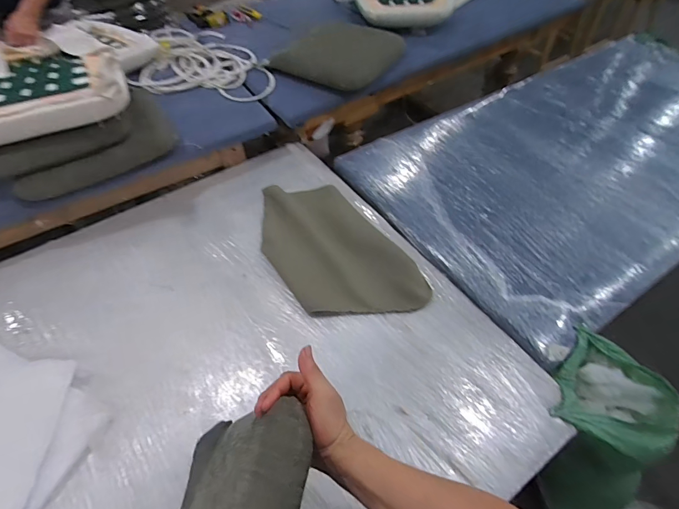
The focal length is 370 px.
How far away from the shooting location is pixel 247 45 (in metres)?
1.522

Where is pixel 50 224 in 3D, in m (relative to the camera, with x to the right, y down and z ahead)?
(-0.873, -0.091, 1.124)

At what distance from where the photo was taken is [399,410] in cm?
78.5

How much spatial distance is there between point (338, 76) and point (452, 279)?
2.727 ft

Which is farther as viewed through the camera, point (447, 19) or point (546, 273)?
point (447, 19)

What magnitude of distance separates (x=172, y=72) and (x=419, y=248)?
1.174 metres

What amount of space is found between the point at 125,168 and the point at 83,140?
127 millimetres

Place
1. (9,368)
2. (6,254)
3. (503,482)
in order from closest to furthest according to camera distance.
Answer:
(503,482)
(9,368)
(6,254)

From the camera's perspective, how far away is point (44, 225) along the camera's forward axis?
111.8 centimetres

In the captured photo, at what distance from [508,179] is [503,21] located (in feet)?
2.205

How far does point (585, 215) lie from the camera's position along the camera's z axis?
3.604ft

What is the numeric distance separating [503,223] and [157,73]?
1374mm

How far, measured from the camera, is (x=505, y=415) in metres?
0.775

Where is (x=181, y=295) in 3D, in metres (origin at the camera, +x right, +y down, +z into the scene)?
(-0.413, 0.106, 0.970)

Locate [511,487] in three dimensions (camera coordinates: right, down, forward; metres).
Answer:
(0.324, 0.440, 0.701)

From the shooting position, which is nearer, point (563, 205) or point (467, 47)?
point (563, 205)

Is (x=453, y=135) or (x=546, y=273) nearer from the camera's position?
(x=546, y=273)

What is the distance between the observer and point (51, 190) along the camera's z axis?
3.425 feet

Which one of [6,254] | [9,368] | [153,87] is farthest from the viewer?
[153,87]

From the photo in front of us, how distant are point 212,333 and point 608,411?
2.994ft

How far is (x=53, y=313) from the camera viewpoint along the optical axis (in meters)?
0.938

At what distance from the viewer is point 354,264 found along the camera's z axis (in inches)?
38.60

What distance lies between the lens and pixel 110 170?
1.075 m
